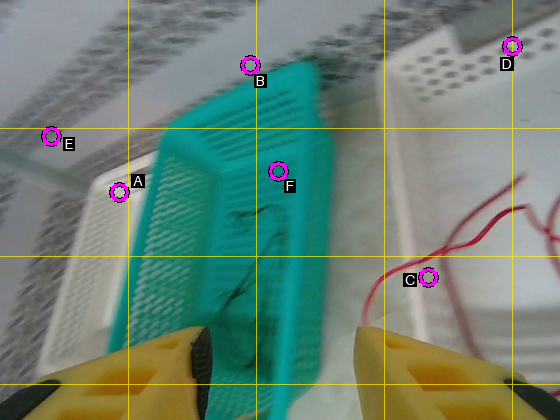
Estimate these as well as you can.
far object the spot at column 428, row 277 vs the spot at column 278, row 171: The spot at column 278, row 171
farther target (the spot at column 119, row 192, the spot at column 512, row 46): The spot at column 119, row 192
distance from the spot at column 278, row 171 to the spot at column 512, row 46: 0.279 metres
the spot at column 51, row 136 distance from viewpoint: 0.597 metres
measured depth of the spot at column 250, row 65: 0.395 metres
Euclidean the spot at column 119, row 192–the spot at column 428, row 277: 0.603 metres
